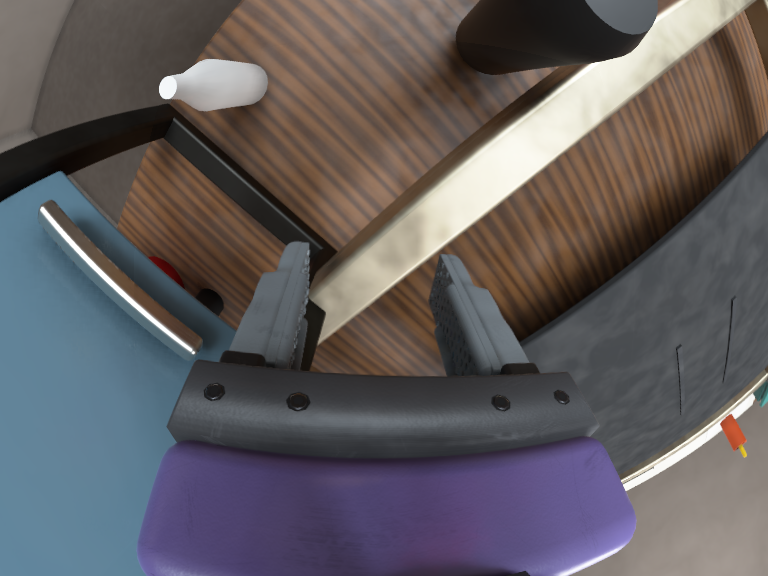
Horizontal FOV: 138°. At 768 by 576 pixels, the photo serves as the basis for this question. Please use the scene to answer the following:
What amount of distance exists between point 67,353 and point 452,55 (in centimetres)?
35.6

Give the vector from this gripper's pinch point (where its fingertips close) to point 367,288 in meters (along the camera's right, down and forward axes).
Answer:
(-0.008, 0.007, 0.103)

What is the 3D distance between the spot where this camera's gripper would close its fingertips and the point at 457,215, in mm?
98

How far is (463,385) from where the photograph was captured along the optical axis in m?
0.07

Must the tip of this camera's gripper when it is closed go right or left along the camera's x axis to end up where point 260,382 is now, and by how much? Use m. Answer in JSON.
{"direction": "left", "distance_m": 0.020}

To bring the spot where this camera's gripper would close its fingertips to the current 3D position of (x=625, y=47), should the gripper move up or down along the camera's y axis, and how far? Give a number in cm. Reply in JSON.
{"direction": "up", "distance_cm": 9.6}

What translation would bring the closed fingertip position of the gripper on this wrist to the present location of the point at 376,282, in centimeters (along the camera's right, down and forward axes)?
(0.0, 0.3, 10.0)

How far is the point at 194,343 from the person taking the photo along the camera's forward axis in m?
0.14

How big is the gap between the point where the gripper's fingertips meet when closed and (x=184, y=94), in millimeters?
179

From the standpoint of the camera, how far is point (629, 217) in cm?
30.8

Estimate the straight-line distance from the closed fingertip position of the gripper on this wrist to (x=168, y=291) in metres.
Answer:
0.13

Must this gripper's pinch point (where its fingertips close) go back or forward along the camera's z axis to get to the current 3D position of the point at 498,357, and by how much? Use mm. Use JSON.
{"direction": "back", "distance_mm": 62}

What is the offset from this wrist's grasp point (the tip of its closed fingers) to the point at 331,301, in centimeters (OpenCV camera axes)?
(-3.9, 1.8, 11.2)

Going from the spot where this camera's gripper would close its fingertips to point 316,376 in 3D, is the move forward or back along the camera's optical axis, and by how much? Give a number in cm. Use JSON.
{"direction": "back", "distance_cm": 8.8}

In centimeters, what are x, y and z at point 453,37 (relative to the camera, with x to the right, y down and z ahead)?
(6.4, -23.0, 22.5)

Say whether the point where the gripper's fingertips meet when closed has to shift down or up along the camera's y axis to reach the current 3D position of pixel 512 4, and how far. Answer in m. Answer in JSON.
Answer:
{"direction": "up", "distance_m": 0.126}

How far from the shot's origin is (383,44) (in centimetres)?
23.3

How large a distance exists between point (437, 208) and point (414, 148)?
0.357ft

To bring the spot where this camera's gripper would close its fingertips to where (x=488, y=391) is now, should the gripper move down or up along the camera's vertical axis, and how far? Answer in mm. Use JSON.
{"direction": "down", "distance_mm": 30}

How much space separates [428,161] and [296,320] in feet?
0.82
